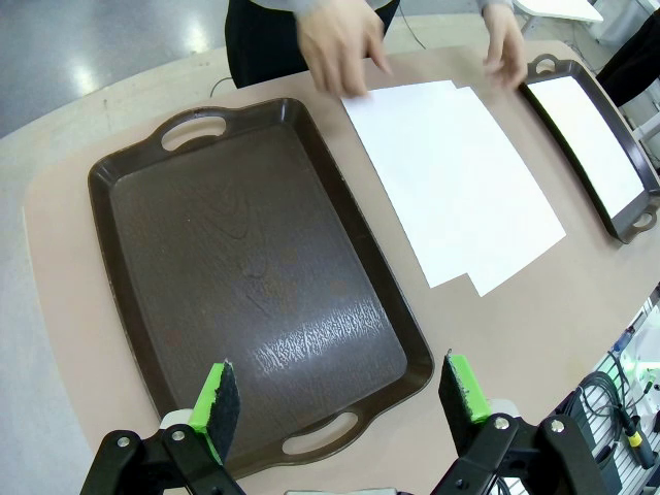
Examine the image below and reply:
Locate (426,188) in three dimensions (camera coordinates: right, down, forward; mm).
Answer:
(129, -85, 481)

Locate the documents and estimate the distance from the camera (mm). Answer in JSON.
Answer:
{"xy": [454, 175], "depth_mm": 497}

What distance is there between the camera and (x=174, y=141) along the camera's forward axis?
0.427 m

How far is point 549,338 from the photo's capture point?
1.481 ft

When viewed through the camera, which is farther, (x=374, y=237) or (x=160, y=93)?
(x=160, y=93)

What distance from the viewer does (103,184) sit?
1.277 ft

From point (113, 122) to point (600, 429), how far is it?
193.4 centimetres

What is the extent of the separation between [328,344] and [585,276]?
42.6cm

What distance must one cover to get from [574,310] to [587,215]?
7.16 inches

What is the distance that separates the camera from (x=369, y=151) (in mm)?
482

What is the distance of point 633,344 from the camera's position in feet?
2.081

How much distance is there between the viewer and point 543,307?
464 millimetres

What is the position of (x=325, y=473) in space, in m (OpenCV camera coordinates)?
(-0.004, 0.239, 0.353)

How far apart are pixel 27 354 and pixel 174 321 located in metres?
1.219

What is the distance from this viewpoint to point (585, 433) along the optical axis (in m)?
0.553

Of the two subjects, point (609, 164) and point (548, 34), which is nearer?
point (609, 164)

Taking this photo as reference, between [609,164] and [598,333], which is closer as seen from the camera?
[598,333]

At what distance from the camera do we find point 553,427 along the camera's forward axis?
0.277 ft
